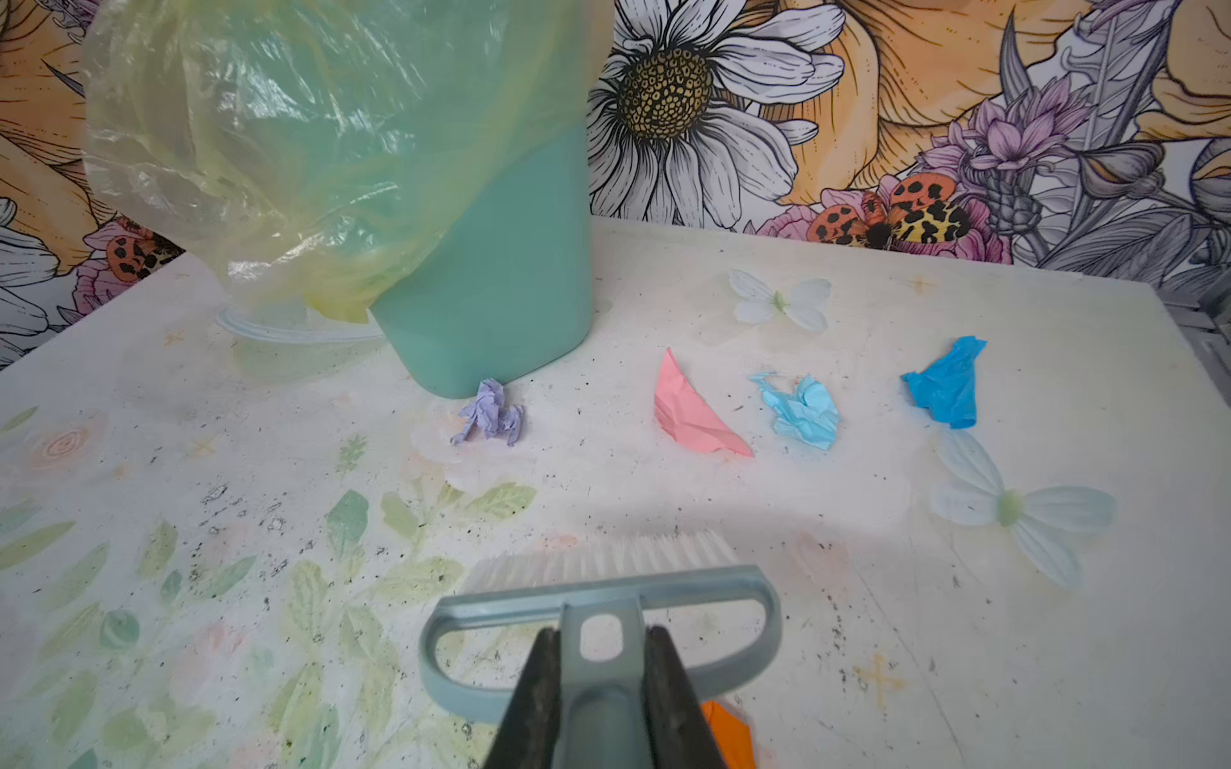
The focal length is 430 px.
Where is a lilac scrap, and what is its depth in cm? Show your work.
Location: (497, 420)
Opposite edges: (463, 409), (520, 428)
Span in pixels = sqrt((520 - 463)^2 + (428 - 409)^2) = 60 px
Actual span: about 5.2 cm
Distance from the camera = focal length * actual span / span in pixels = 430 * 5.2 / 60 = 37.3 cm
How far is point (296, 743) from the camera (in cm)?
24.2
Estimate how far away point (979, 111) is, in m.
0.39
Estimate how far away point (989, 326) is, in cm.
39.9
